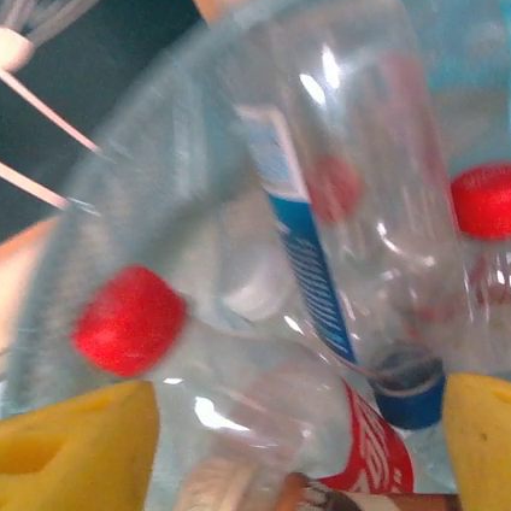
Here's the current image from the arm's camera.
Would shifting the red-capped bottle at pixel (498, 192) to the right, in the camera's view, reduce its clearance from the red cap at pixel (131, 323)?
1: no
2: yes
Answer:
1: no
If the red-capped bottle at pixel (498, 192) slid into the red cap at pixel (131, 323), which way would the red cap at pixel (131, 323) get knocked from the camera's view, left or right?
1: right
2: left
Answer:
2: left
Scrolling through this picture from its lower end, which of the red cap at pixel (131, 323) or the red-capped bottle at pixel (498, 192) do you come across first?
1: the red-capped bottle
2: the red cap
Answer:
2: the red cap
